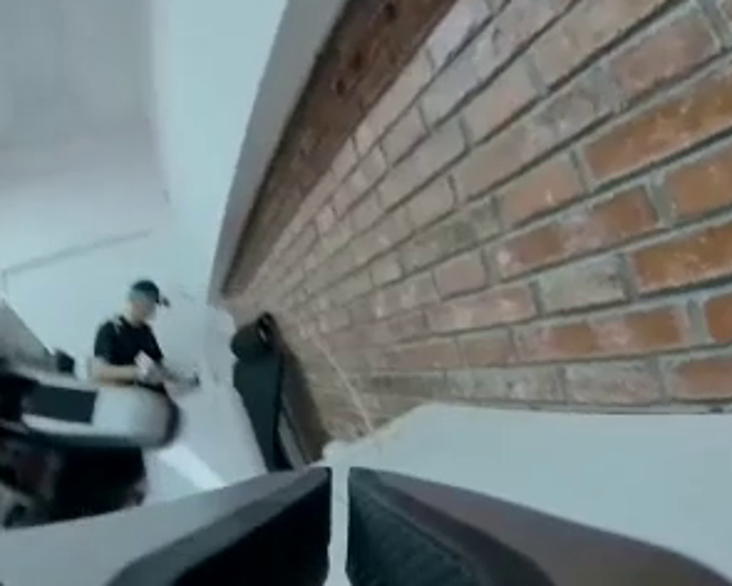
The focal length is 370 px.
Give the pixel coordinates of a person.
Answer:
(135, 329)

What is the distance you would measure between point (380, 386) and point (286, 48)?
766 mm

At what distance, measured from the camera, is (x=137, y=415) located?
15.8cm

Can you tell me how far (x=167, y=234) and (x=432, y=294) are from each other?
2.685m

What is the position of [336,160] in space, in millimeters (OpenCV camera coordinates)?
(-62, -286, 772)

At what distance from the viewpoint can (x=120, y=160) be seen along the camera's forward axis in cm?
264.4

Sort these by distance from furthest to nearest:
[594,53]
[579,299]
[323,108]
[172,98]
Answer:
1. [172,98]
2. [323,108]
3. [579,299]
4. [594,53]

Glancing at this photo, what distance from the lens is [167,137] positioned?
1.945 meters

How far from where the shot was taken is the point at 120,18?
170.8cm

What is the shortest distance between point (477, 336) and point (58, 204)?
10.743 feet

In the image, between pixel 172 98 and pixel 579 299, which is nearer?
pixel 579 299

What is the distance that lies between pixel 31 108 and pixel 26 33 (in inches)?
29.15

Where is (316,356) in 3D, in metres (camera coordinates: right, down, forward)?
(-0.168, 0.218, 1.257)

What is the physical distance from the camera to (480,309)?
55.5 centimetres

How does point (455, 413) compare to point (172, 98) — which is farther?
point (172, 98)

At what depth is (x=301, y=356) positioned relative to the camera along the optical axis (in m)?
1.411

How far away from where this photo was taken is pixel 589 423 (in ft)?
1.354

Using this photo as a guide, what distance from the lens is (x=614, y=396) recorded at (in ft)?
1.308
